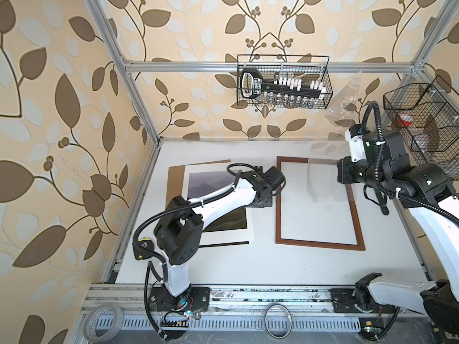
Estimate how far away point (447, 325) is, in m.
0.42
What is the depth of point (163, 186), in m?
1.05
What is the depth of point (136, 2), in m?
0.78
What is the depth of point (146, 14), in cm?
79.9
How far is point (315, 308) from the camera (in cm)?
74.3
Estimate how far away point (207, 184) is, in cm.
104.8
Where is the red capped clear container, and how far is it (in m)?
(405, 118), 0.894 m
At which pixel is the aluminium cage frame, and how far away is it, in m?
(411, 69), 0.929 m
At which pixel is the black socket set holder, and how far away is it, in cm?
(252, 84), 86.4 cm
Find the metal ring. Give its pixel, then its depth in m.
(288, 308), 0.748 m
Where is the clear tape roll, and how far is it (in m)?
(102, 322), 0.719 m
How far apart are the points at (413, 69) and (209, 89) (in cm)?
85.4
